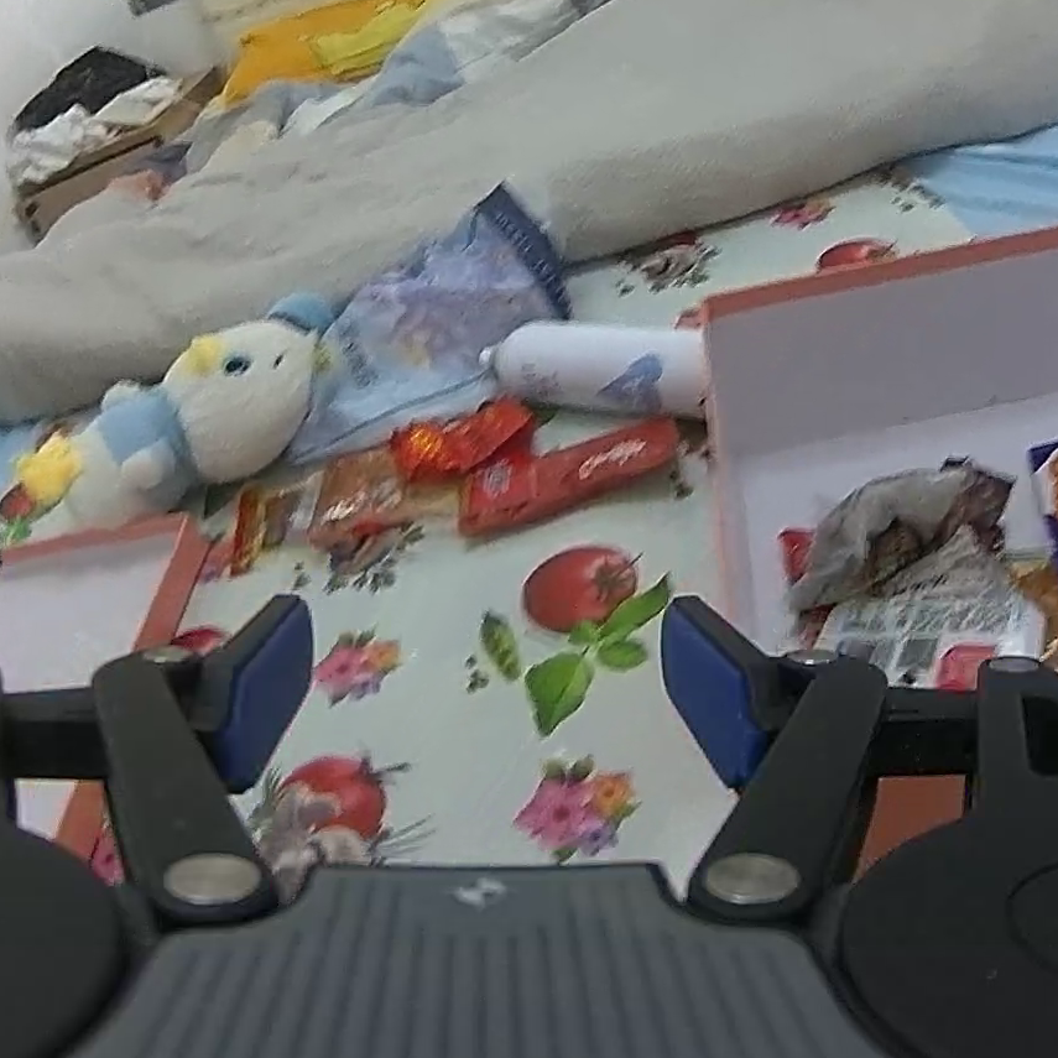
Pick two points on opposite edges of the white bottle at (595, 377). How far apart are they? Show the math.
True size ≈ 5.9 cm
Opposite edges: (594, 409), (598, 324)
Apparent size = sqrt((598 - 594)^2 + (409 - 324)^2) = 85 px
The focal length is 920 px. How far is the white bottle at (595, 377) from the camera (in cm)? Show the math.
Distance = focal length * true size / apparent size = 920 * 5.9 / 85 = 63.9 cm
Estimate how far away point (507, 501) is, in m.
0.585
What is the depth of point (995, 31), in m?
0.758
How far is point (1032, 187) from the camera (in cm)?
68.2
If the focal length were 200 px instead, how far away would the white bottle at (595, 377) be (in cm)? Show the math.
Distance = focal length * true size / apparent size = 200 * 5.9 / 85 = 13.9 cm
